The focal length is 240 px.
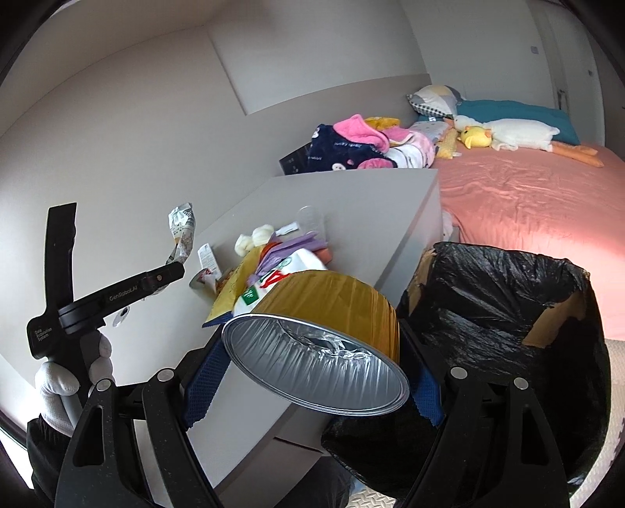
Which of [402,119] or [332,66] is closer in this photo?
[332,66]

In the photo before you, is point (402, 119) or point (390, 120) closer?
point (390, 120)

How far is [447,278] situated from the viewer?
400mm

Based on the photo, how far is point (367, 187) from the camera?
430mm

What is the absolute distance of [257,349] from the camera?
118 mm

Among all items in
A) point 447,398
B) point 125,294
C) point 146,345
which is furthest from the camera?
point 146,345

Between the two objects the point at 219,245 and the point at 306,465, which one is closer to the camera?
the point at 306,465

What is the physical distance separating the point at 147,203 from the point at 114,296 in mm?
445

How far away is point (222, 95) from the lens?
1.709 ft

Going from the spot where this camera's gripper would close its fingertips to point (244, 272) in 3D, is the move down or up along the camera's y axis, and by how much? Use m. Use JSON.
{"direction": "up", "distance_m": 0.025}

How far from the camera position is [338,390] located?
11.8cm

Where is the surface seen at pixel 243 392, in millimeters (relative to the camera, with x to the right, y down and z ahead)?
(-67, 124, 201)

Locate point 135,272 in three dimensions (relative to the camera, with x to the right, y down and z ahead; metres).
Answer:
(-0.428, 0.024, 0.463)

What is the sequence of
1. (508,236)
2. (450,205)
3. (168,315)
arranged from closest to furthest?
1. (168,315)
2. (508,236)
3. (450,205)

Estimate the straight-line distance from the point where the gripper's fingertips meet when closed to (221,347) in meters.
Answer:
0.053

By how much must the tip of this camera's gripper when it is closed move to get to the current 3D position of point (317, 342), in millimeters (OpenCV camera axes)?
(1, 8, -1)

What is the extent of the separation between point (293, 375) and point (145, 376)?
27.8cm

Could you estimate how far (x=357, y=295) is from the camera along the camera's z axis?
0.095 meters

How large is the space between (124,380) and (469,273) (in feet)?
1.997

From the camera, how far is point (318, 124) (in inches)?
32.07

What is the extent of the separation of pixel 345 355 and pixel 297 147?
2.589 feet

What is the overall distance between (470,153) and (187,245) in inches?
55.73

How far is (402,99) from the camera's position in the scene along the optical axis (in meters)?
1.341

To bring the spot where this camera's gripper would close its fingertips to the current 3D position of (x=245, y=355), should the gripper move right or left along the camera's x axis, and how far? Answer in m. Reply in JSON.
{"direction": "left", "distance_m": 0.036}

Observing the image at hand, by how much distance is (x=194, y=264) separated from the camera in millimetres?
450

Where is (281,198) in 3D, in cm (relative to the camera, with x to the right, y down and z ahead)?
(-7.4, -15.1, 54.5)

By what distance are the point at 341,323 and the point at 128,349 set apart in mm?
430
